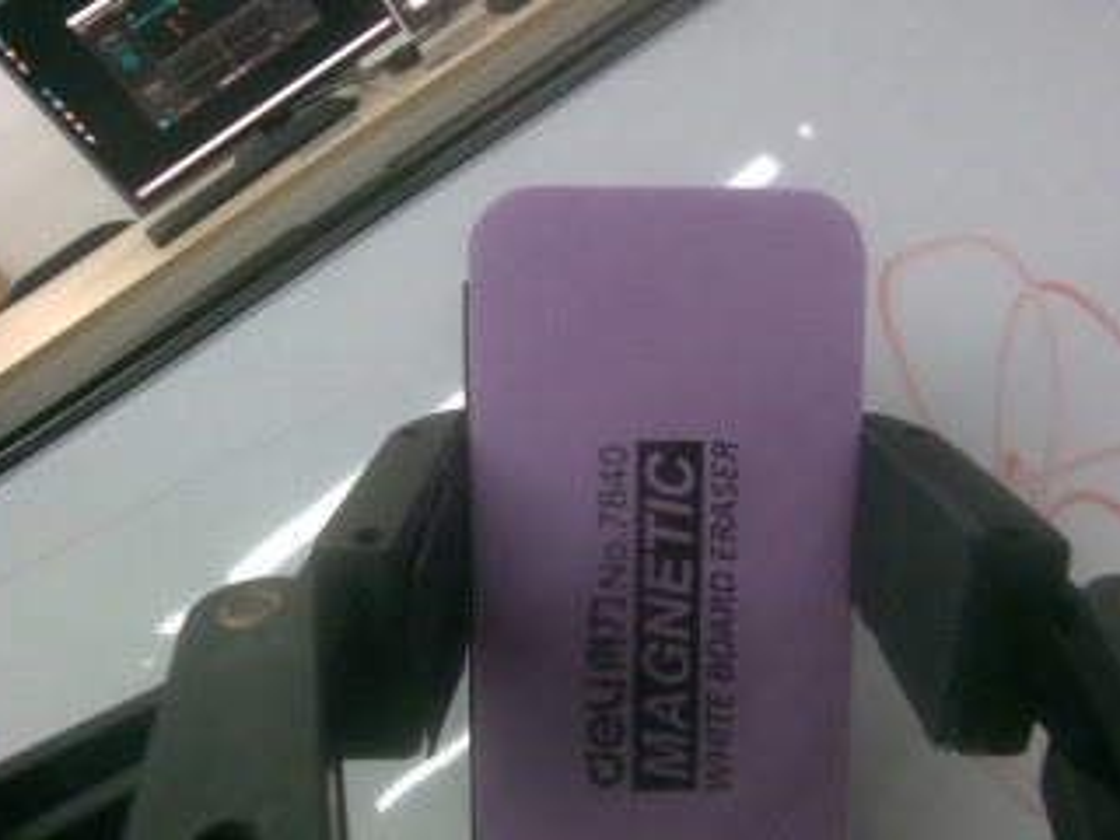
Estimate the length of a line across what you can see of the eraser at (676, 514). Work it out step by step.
Physical span ~ 4.5 cm
Edges: (474, 514), (852, 514)
Span in pixels = 852 - 474 = 378 px
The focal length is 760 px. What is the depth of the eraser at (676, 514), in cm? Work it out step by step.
Distance from the camera = focal length * physical span / span in pixels = 760 * 4.5 / 378 = 9.0 cm
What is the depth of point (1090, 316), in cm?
14.0
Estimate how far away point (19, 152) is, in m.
3.373
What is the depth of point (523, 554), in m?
0.091
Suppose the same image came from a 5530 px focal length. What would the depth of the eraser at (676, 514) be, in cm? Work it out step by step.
Distance from the camera = focal length * physical span / span in pixels = 5530 * 4.5 / 378 = 65.8 cm
